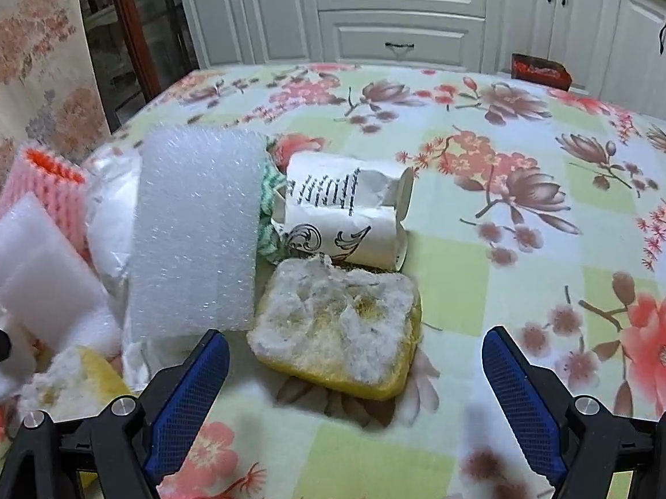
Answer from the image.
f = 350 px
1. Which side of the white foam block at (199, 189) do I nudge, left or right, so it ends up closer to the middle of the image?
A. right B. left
B
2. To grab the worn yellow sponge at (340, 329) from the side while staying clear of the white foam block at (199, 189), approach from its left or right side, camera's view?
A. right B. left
A
